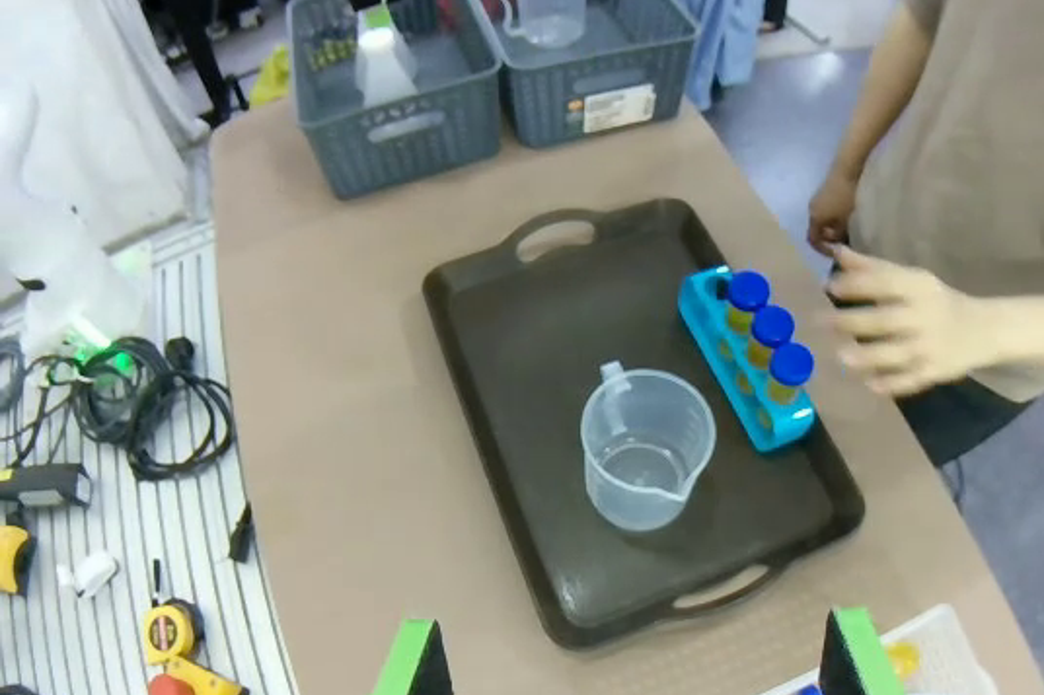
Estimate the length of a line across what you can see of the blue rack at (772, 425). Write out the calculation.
Actual size ≈ 17.5 cm
Edge pixels: (698, 273), (792, 441)
Size in pixels = √((792 − 698)² + (441 − 273)²) = 193 px
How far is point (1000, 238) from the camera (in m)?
0.58
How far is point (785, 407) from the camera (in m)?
0.57
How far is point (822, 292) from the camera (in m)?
0.70
